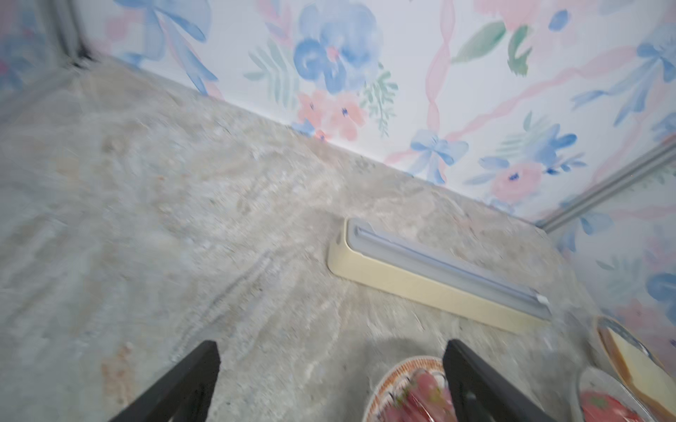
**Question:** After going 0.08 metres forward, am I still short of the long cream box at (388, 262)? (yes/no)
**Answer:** yes

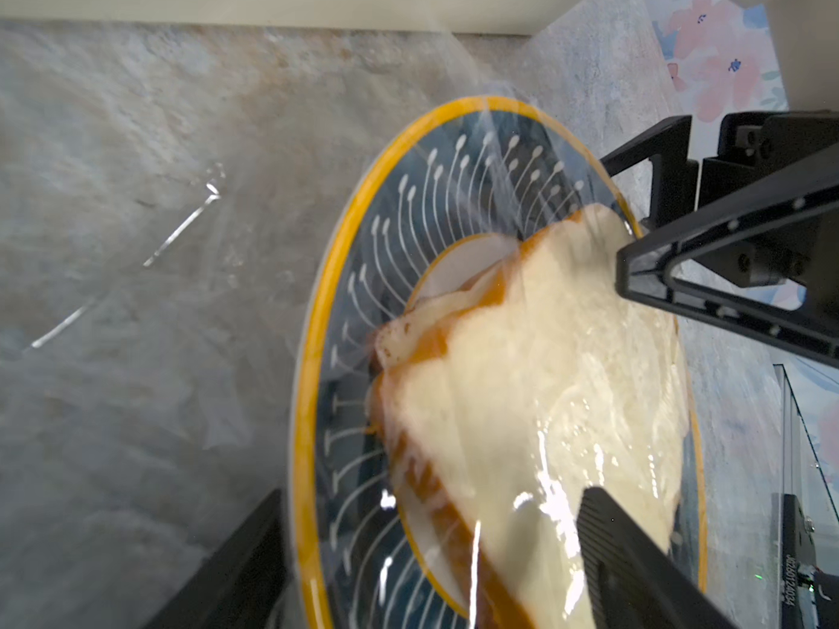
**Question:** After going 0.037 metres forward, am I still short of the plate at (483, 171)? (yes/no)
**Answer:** yes

